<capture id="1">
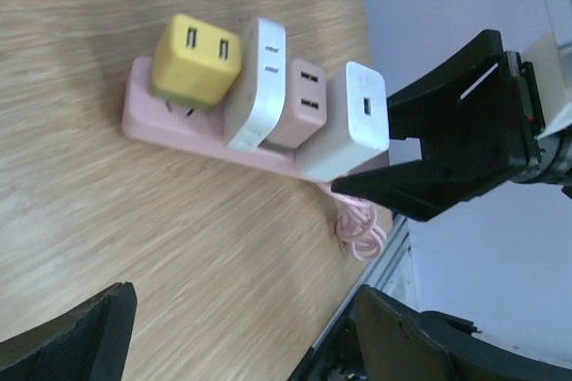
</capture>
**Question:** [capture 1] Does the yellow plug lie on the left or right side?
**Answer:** left

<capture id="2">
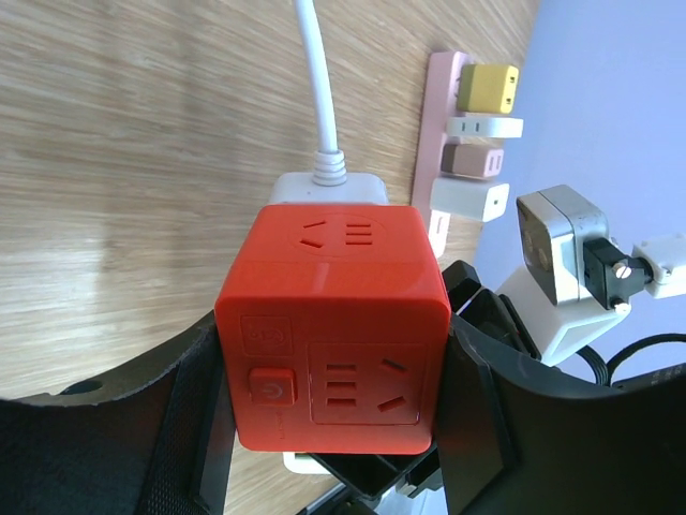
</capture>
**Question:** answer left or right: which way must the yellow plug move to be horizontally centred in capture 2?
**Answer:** left

